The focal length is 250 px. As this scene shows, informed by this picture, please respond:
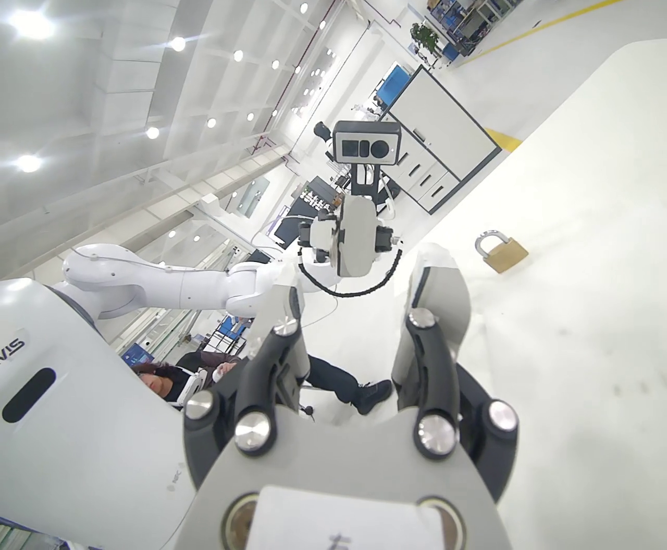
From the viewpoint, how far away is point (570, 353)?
0.205 meters

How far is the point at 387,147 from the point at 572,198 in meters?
0.248

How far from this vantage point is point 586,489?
14.4 cm

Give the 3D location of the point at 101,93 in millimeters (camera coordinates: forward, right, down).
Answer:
(2342, -2400, -1678)

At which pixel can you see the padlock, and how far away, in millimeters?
(502, 252), 316 millimeters

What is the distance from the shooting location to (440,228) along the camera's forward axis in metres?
0.545

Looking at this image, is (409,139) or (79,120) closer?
(409,139)

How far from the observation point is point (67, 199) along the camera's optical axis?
2.698 meters

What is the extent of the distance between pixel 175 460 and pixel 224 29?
4.355 meters

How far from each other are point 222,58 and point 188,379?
403.3 cm

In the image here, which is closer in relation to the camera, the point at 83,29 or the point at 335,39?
the point at 83,29

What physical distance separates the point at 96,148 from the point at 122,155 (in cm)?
36.5

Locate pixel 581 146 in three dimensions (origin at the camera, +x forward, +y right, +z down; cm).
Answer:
(33.5, 34.3, -15.7)

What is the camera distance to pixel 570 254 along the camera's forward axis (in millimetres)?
258

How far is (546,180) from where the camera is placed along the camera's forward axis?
354mm

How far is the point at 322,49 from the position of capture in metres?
4.658

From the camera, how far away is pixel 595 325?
0.201m

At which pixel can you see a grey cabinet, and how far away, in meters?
(443, 151), 1.866 meters

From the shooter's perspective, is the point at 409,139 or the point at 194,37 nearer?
the point at 409,139
